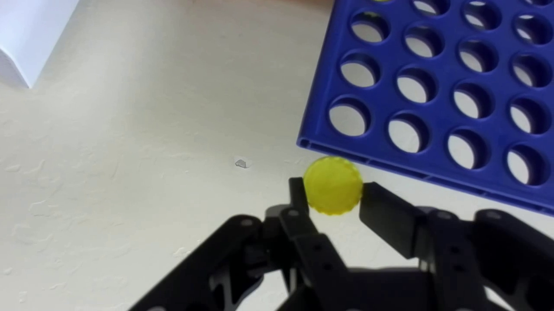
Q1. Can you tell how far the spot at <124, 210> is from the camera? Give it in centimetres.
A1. About 32.9 centimetres

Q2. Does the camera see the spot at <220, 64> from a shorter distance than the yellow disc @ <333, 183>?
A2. Nope

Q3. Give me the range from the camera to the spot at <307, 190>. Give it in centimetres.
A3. About 16.1 centimetres

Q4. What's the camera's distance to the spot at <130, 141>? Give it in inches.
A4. About 13.8 inches

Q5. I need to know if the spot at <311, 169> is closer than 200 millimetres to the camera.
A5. Yep

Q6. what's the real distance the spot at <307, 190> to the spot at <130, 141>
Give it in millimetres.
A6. About 262 millimetres

